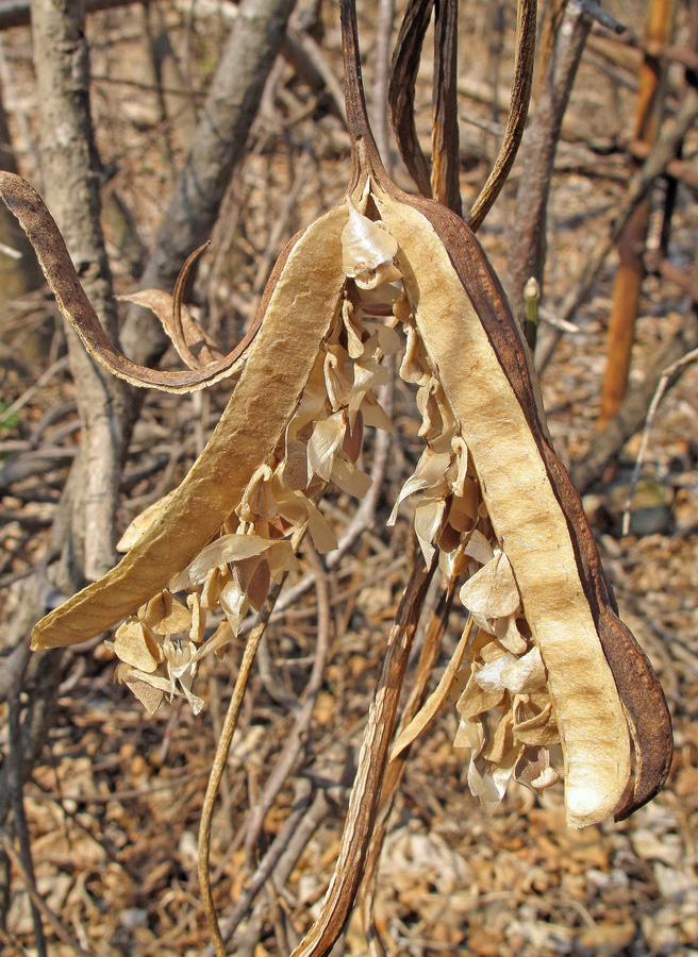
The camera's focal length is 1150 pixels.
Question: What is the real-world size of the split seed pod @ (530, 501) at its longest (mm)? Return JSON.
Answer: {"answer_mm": 145}

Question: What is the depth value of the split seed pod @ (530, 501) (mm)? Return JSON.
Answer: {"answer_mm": 203}

